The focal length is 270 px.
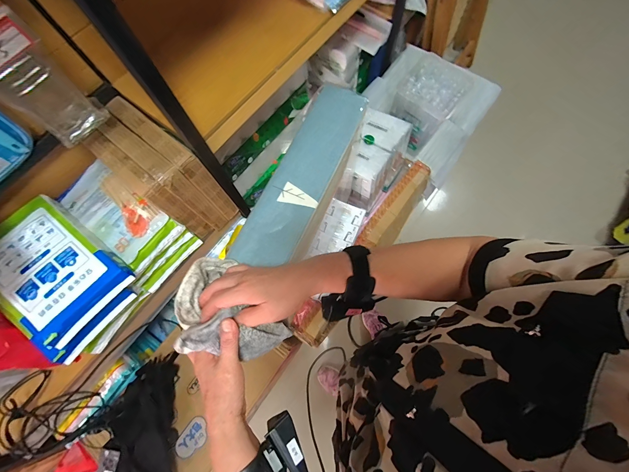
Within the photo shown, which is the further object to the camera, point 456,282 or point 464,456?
point 456,282

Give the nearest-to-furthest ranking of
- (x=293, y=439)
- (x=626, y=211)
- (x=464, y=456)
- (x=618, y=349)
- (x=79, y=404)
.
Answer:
1. (x=618, y=349)
2. (x=464, y=456)
3. (x=293, y=439)
4. (x=79, y=404)
5. (x=626, y=211)

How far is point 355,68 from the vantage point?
1.23 meters

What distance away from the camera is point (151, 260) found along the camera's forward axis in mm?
706

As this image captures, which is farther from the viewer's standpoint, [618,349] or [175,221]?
[175,221]

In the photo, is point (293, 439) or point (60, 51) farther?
point (60, 51)

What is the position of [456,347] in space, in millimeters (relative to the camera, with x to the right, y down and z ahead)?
(122, 96, 235)

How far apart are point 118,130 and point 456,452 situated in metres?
0.81

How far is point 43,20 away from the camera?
52.7 centimetres

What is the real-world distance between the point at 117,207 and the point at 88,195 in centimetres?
9.4

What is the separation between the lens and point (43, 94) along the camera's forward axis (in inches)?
19.90

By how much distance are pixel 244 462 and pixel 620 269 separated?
1.233 feet

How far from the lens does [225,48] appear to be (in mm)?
759

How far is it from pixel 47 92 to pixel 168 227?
33.2 centimetres

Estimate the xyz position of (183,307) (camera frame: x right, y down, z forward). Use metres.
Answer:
(-0.157, 0.086, 0.330)

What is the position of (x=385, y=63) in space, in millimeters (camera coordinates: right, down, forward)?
(317, -776, 1229)

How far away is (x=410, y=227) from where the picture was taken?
2.56m

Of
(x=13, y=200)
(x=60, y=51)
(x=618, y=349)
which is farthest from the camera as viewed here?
(x=13, y=200)

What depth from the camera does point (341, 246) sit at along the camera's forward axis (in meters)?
0.79

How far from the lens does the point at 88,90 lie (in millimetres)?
635

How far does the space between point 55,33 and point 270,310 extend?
2.358 feet

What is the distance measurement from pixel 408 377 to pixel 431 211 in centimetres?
246.3

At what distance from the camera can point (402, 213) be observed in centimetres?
92.9
